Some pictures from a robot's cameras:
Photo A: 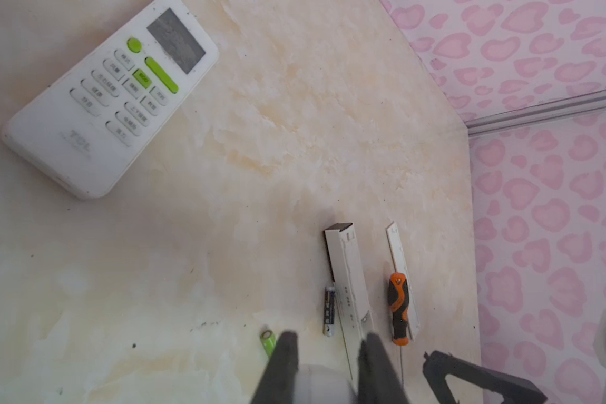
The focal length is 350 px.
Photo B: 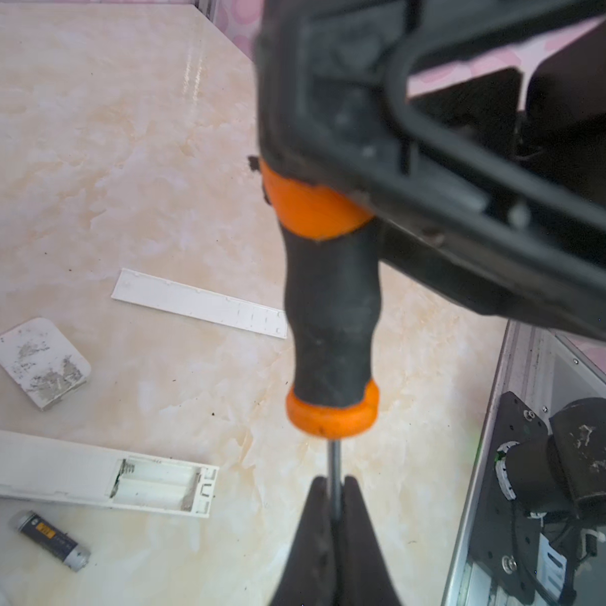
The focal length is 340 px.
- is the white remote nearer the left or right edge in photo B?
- Left
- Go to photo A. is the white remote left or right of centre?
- Left
